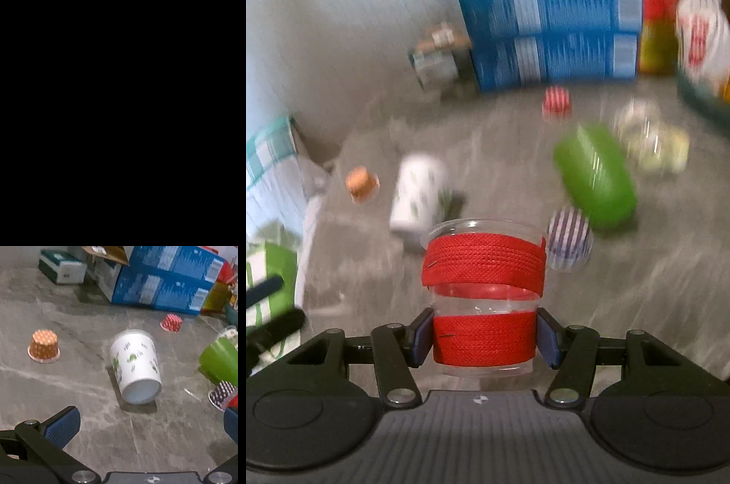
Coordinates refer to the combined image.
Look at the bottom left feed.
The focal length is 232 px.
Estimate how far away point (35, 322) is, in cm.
36.9
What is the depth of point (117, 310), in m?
0.53
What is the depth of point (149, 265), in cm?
52.2
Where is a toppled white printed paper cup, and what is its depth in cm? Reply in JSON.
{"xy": [136, 370], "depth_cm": 27.5}
